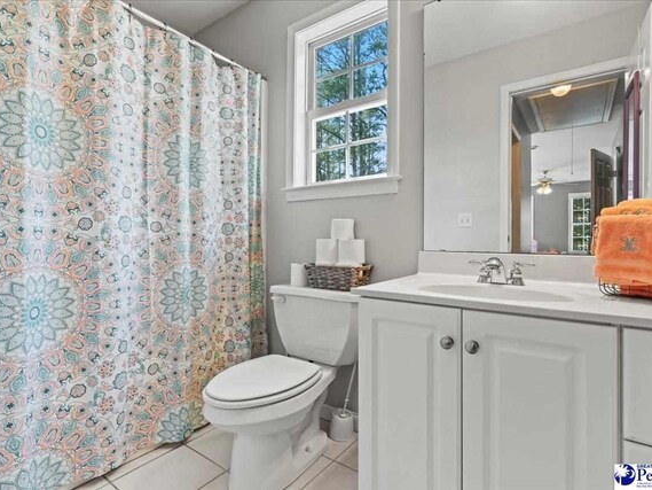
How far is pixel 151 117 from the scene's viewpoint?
5.25ft

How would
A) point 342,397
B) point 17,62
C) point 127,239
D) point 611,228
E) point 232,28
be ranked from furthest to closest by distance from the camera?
point 232,28, point 342,397, point 127,239, point 17,62, point 611,228

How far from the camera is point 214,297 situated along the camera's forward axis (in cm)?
186

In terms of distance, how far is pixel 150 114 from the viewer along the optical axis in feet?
5.24

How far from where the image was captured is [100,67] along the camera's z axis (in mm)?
1408

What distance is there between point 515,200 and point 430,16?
35.7 inches

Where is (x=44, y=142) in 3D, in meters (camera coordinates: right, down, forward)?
(-1.03, -0.37, 1.28)

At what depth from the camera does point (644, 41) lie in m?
1.19

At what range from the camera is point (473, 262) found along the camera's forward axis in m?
1.48

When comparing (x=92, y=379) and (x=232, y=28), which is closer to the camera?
(x=92, y=379)

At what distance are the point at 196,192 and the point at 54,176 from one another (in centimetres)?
58

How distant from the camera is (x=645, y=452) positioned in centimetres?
76

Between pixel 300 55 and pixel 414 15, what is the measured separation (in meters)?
0.71

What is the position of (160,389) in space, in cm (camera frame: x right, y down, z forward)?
(-77, 67, 164)

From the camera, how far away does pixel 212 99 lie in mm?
1829

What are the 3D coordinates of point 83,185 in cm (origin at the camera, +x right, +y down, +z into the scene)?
(-95, -23, 137)

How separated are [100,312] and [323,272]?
0.96 metres

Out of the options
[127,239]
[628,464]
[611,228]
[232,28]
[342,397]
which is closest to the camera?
[628,464]

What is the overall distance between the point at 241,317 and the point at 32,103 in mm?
1287

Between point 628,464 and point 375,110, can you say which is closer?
point 628,464

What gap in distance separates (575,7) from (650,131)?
0.54 meters

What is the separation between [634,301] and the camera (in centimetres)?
93

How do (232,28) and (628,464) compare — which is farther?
(232,28)
